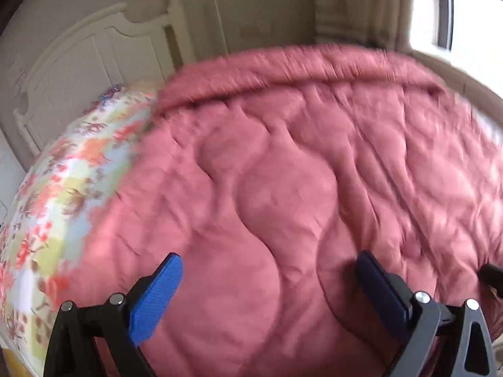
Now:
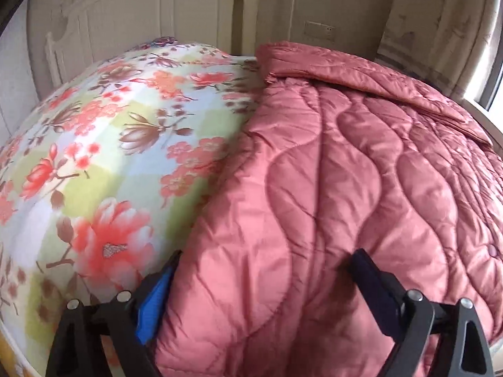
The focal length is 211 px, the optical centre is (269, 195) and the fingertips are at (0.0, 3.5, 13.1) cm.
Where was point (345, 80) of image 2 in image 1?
[221, 90]
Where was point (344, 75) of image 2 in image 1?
[219, 85]
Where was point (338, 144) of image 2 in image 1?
[179, 177]
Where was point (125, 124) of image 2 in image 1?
[65, 199]
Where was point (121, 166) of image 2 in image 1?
[65, 234]
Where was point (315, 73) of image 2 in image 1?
[189, 97]
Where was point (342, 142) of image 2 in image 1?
[184, 171]
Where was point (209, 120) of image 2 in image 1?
[113, 180]
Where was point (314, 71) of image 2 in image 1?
[189, 95]
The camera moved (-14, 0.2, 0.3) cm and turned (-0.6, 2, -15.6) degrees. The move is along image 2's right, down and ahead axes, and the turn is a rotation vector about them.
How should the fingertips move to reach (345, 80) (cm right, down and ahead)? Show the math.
Same point in image 1: (221, 90)
Lens distortion: too large to triangulate
Depth ≈ 25.0 cm
Right of the camera ≈ 10.6 cm
Down from the camera ≈ -16.1 cm
Offset = (right, down, depth) - fingertips = (10.6, -16.1, 25.0) - (0.0, 3.5, 13.1) = (10.6, -19.6, 11.9) cm
If I closed now, would that point be between the fingertips? no
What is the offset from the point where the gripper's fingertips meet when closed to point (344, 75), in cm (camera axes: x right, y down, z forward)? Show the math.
Same point in image 1: (219, 85)
Lens distortion: too large to triangulate
Depth ≈ 24.9 cm
Right of the camera ≈ 10.6 cm
Down from the camera ≈ -17.1 cm
Offset = (right, down, depth) - fingertips = (10.6, -17.1, 24.9) - (0.0, 3.5, 13.1) = (10.6, -20.6, 11.8) cm
If I closed now, would that point be between the fingertips? no
